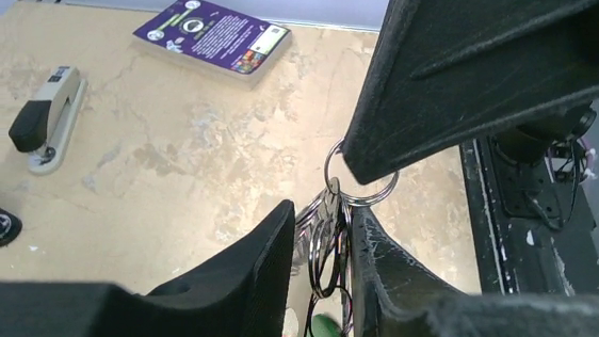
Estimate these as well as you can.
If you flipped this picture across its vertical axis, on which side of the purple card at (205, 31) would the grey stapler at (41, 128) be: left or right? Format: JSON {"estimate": "right"}
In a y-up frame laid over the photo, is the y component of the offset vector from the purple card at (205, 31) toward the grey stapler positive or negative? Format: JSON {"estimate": "negative"}
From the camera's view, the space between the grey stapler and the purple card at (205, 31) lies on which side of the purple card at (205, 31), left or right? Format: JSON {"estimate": "left"}
